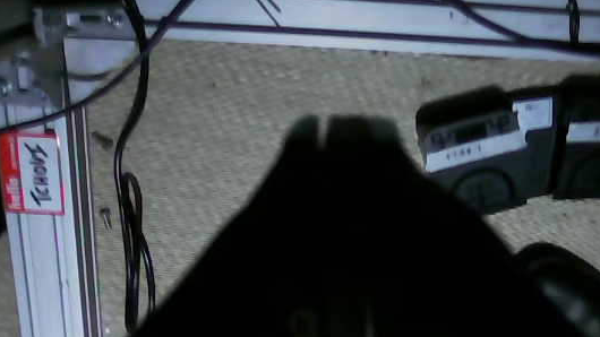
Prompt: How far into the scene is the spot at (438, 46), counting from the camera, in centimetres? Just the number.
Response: 54.2

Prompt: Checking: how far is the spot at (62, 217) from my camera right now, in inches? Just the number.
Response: 23.8

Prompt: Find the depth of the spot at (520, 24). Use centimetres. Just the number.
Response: 53.2

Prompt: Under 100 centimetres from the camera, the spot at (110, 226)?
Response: yes

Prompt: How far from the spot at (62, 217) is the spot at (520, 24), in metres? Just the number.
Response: 0.453

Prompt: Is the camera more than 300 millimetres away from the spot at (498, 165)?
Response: yes

